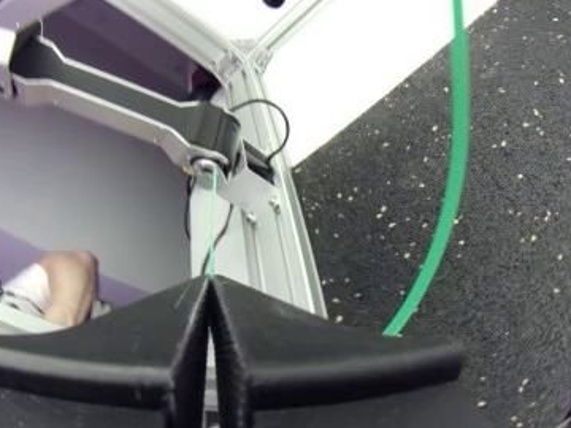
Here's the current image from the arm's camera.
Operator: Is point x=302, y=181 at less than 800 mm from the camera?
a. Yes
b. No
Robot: a. Yes
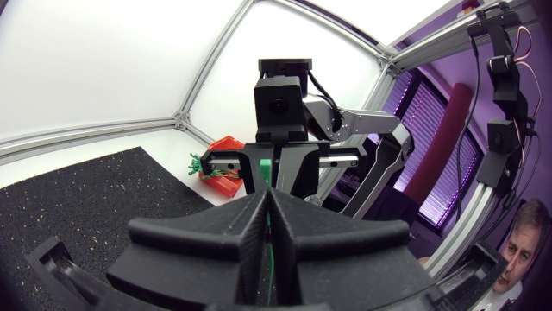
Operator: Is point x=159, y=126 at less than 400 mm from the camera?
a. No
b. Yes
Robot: a. No
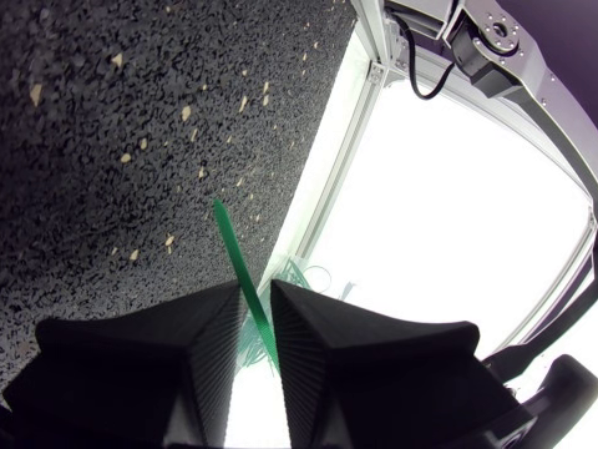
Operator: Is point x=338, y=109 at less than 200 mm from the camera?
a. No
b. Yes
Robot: a. No
